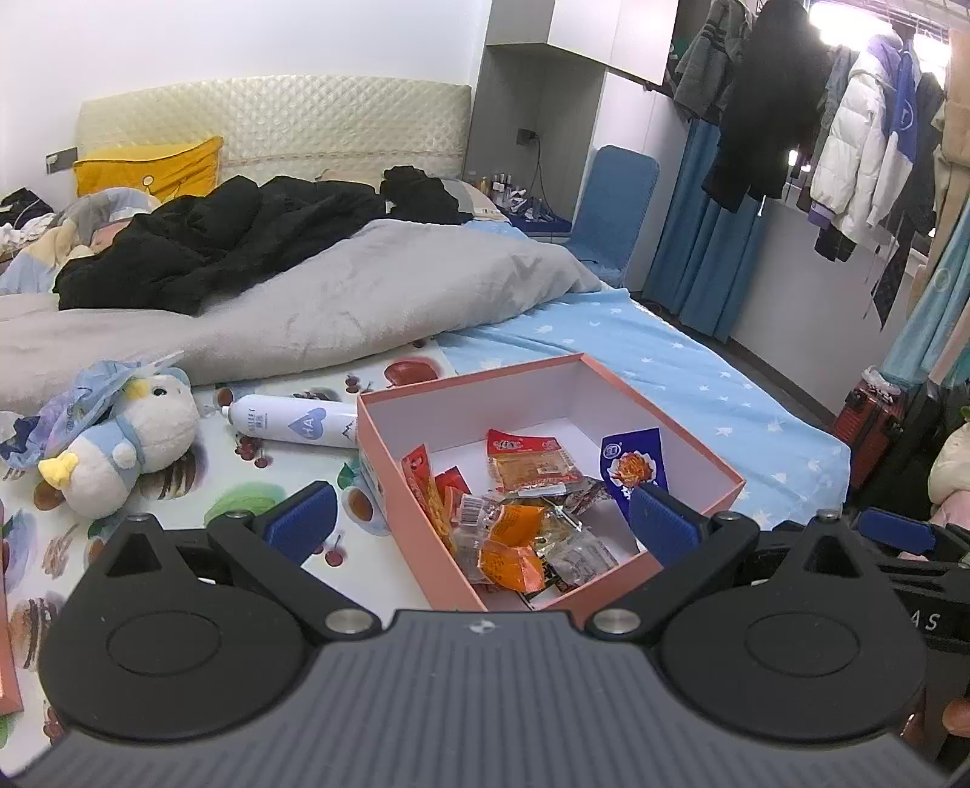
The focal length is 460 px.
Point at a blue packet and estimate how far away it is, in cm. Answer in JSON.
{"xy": [634, 461], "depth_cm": 51.7}
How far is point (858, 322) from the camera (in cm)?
164.8
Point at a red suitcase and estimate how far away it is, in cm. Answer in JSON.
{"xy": [873, 419], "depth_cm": 124.3}
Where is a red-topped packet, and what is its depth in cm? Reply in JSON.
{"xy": [528, 455], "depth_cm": 58.3}
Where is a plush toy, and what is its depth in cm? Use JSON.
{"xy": [134, 443], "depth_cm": 40.4}
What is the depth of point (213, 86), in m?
1.280
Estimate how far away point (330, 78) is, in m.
1.512
